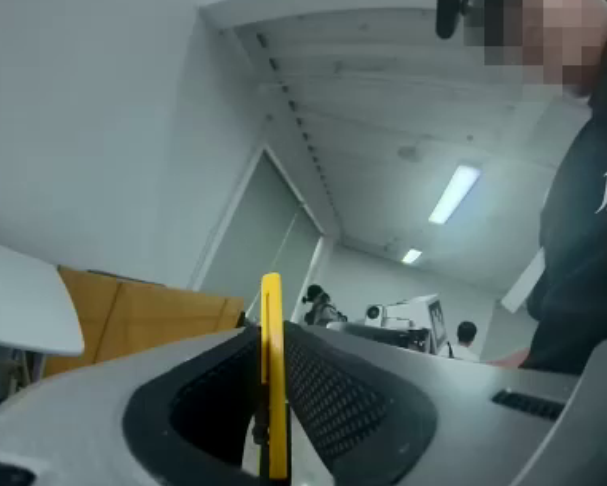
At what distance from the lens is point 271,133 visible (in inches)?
88.75

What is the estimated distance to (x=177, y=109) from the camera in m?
1.24

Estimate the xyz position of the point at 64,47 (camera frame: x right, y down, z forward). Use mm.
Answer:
(-1031, -844, 518)

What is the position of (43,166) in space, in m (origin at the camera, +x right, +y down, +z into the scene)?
(-1.159, -0.307, 0.668)

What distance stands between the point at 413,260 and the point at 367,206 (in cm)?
198.2

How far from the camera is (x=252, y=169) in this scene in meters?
2.19

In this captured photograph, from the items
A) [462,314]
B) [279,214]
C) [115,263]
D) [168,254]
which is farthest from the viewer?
[462,314]

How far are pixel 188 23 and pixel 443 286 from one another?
18.822 ft

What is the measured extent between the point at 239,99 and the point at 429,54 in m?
1.48

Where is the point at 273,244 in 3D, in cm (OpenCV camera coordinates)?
(-40.9, 2.7, 328.5)

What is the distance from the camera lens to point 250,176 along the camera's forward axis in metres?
2.26

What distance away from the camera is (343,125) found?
7.480 ft

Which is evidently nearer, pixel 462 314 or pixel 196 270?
pixel 196 270

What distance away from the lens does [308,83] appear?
6.174 feet

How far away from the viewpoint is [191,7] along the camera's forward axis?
3.201ft

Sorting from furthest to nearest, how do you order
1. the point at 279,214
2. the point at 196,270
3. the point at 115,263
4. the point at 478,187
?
the point at 279,214 > the point at 478,187 > the point at 196,270 > the point at 115,263

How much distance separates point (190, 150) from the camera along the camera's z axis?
1.46 m

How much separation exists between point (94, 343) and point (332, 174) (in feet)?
10.27

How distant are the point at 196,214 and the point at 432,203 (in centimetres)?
283.5

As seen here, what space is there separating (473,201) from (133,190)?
133.65 inches

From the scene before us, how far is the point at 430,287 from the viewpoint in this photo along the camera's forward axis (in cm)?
490.0

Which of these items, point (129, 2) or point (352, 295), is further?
point (352, 295)

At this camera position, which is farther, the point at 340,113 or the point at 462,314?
the point at 462,314
